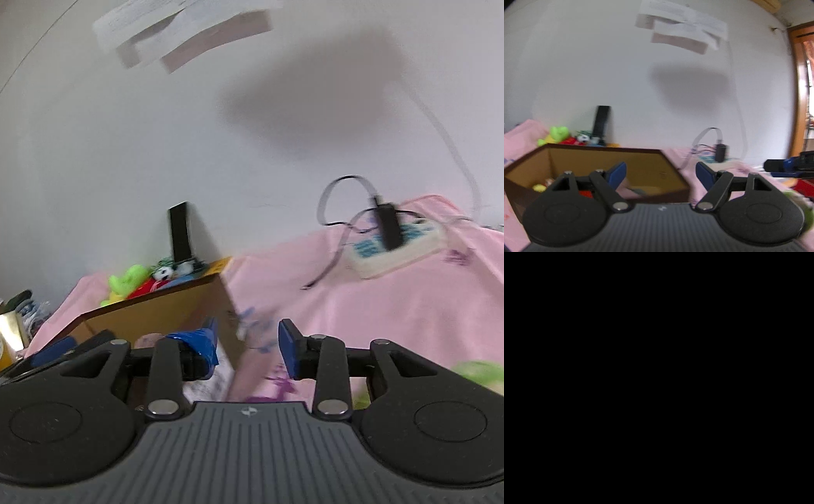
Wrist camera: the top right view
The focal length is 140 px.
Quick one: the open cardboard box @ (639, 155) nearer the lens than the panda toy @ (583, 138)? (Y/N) Y.
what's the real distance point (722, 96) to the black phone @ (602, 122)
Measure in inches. 27
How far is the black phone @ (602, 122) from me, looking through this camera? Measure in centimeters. 64
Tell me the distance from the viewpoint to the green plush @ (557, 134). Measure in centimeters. 51
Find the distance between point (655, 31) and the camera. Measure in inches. 17
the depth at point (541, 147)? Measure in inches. 10
